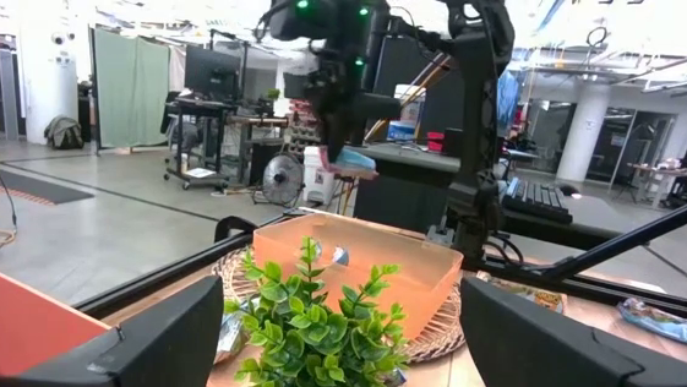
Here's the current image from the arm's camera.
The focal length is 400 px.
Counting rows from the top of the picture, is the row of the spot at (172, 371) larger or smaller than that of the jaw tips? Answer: larger
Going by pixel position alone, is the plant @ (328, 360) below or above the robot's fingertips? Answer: below
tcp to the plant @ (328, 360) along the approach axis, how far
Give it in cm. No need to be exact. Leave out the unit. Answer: 8
